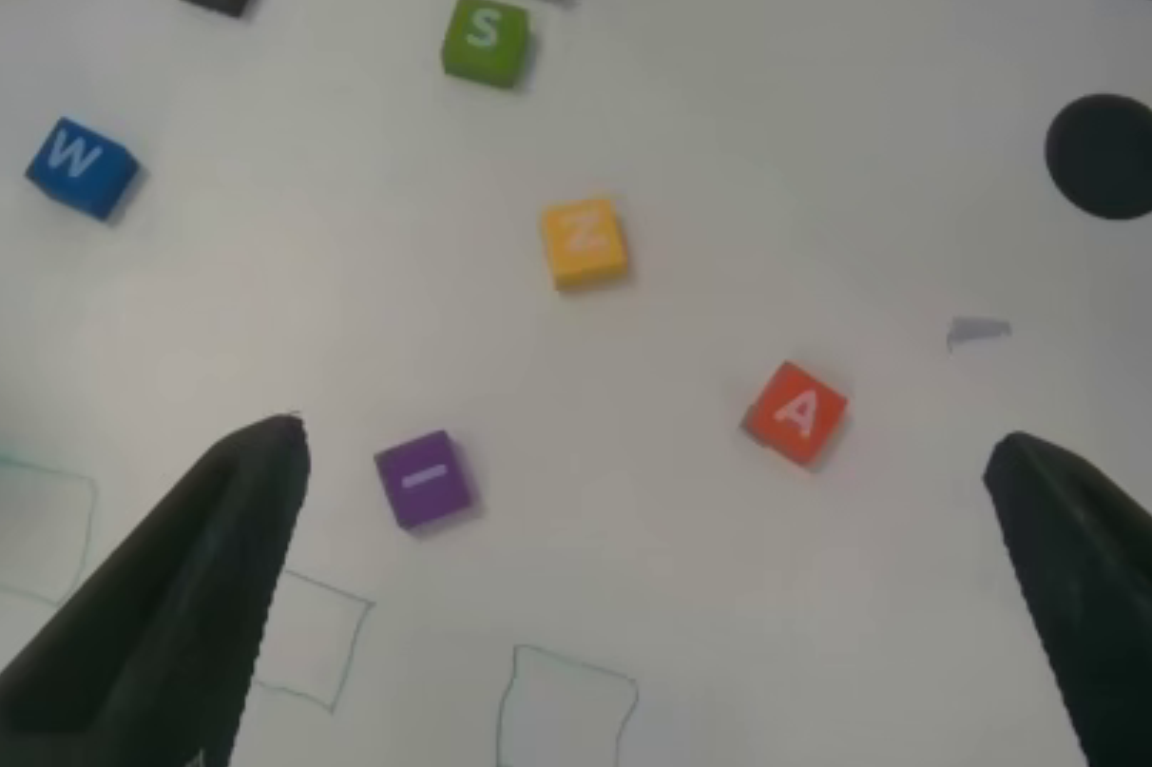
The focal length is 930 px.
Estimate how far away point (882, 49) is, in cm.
40.6
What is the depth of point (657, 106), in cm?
39.8
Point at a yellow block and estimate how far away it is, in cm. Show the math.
Pixel: (583, 240)
Opposite edges: (577, 202), (592, 286)
Apparent size = √((592 − 577)² + (286 − 202)²) = 85 px
Physical size ≈ 3.4 cm
Depth = focal length × physical size / apparent size = 930 × 3.4 / 85 = 37.2 cm
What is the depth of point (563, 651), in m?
0.361
